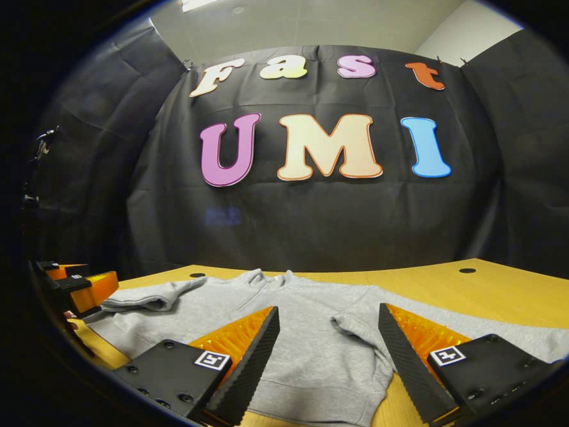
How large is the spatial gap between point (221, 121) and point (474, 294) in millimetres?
1083

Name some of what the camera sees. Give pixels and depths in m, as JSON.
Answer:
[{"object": "yellow wooden table", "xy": [493, 293], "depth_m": 0.221}]

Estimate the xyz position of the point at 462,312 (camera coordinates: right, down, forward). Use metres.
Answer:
(0.294, 0.201, 0.214)

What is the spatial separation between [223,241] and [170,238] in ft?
1.037

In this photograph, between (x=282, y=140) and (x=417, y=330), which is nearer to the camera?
(x=417, y=330)

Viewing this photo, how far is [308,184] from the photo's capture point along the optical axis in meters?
0.691

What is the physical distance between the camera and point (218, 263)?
0.792m

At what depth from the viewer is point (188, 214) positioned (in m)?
0.821

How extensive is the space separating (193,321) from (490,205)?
40.71 inches

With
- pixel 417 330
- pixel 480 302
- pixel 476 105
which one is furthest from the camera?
pixel 476 105

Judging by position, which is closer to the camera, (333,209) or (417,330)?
(417,330)

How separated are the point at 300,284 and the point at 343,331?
257 millimetres

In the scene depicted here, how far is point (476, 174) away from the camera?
527 mm

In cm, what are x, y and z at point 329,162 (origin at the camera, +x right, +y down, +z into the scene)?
(15.0, -20.1, 67.5)

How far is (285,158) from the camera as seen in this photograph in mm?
713

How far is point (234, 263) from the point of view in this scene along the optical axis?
30.55 inches

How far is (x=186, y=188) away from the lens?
824mm

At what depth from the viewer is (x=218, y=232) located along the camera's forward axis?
2.582ft
